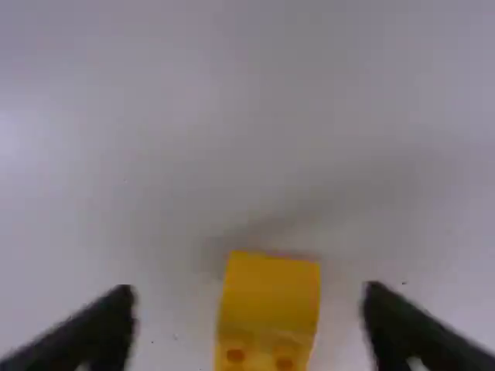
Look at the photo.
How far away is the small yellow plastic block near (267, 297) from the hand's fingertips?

0.6 centimeters

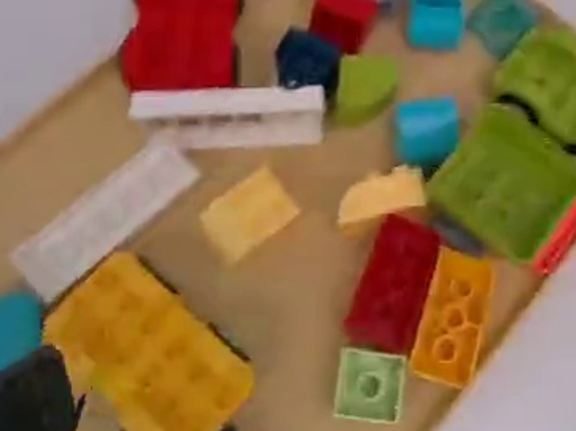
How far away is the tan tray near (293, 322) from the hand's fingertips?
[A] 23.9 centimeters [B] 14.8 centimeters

[A] 23.9 centimeters

